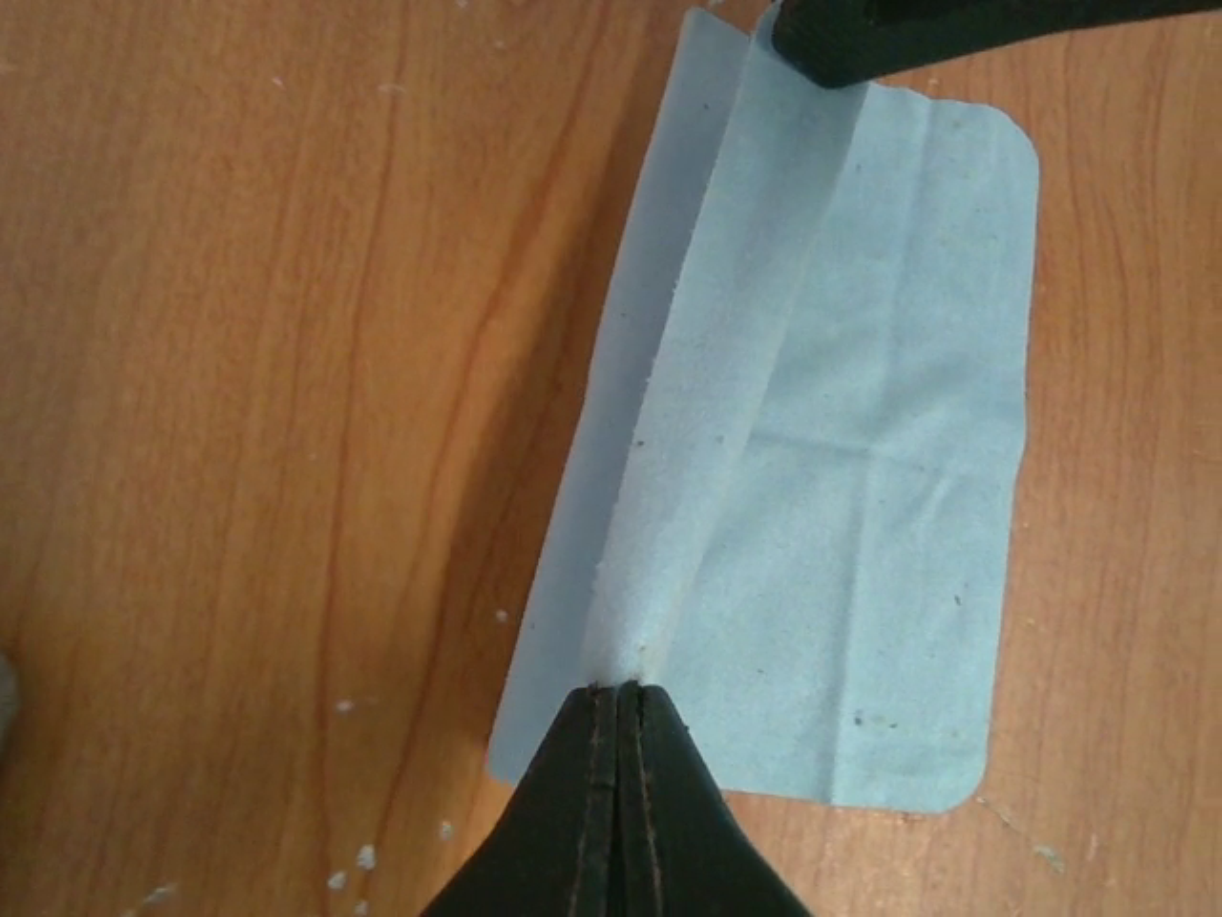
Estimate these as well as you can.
(1) the light blue cloth at (778, 533) how wide
I need it in millimetres. Roughly is fine.
Solution: Around 82 mm, I'd say.
(2) depth of the light blue cloth at (778, 533)
I need it in millimetres. Roughly is fine.
Solution: Approximately 132 mm.
(3) What's the end-to-end length of the light blue cloth at (778, 533) (millimetres)? Roughly is fine.
Solution: It measures roughly 135 mm.
